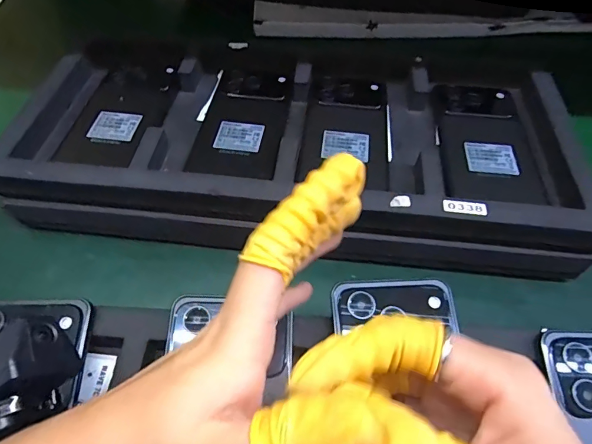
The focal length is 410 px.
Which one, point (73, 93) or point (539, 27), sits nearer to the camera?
point (73, 93)

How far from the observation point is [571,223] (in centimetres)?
30.2

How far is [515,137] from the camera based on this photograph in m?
0.38

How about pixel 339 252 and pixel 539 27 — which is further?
pixel 539 27

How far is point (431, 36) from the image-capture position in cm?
55.9

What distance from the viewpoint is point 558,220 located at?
11.91 inches

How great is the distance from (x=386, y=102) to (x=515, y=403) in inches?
12.87

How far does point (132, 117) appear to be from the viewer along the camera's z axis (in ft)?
1.25

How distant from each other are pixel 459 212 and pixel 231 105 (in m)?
0.23

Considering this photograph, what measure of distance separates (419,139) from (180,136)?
224 mm

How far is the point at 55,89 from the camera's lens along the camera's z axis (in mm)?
383

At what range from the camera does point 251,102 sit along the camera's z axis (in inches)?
15.72

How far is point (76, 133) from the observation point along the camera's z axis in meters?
0.37

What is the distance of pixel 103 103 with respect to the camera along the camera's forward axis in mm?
387

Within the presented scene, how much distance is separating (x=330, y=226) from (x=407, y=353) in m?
0.07

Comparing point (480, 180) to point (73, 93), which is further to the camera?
point (73, 93)

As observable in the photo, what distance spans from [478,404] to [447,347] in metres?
0.02

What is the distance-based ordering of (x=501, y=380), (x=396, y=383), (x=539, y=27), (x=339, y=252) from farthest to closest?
(x=539, y=27)
(x=339, y=252)
(x=396, y=383)
(x=501, y=380)

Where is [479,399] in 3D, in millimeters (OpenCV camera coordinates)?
(59, 57, 134)

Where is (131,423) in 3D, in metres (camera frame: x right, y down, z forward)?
(-0.052, 0.064, 0.130)

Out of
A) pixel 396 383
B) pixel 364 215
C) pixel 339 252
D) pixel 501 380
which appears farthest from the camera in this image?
pixel 339 252

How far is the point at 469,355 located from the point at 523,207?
0.21 metres

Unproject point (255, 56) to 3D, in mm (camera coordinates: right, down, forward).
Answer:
(-42, -175, 434)
